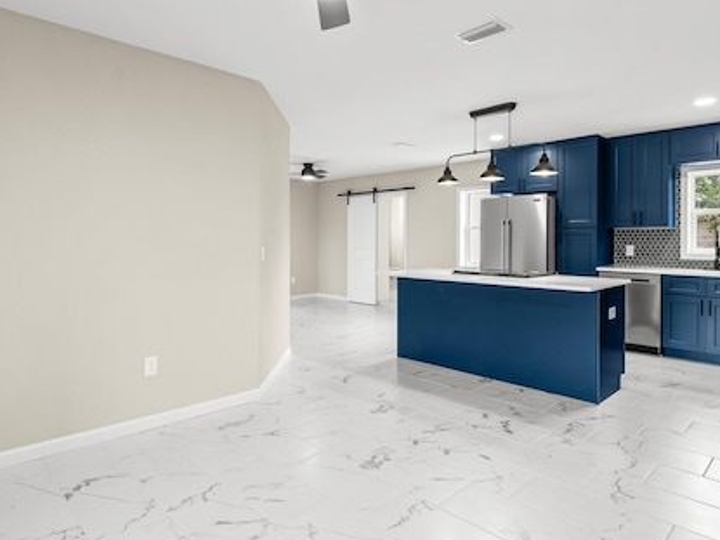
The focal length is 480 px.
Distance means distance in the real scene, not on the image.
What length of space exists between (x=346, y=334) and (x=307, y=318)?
128 centimetres

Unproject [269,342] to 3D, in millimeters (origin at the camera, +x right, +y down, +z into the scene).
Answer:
(-767, 609, 4126)

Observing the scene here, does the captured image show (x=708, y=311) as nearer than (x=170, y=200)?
No

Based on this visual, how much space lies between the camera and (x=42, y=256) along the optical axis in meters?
2.73

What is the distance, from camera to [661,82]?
146 inches

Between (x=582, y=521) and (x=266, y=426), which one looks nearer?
(x=582, y=521)

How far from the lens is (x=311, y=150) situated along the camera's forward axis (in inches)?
256

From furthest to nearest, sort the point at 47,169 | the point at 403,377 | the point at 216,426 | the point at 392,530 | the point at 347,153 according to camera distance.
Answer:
the point at 347,153 > the point at 403,377 > the point at 216,426 > the point at 47,169 > the point at 392,530

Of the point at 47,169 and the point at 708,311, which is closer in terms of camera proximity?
the point at 47,169

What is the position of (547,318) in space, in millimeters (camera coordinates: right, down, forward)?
(1499, 379, 3888)

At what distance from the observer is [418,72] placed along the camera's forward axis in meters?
3.51

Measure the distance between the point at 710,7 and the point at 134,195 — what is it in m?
3.51

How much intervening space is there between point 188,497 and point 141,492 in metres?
0.25

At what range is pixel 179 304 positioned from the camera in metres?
3.31

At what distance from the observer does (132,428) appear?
310cm

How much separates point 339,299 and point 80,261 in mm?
6757

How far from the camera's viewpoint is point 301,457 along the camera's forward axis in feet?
9.05

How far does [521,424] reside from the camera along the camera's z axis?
326 cm

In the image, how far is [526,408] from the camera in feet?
11.7

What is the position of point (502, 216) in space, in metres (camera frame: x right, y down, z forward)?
(1.58, -0.61, 5.31)

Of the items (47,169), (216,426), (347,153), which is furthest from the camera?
(347,153)

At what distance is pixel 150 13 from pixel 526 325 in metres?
3.47

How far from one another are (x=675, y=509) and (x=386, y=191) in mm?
6924
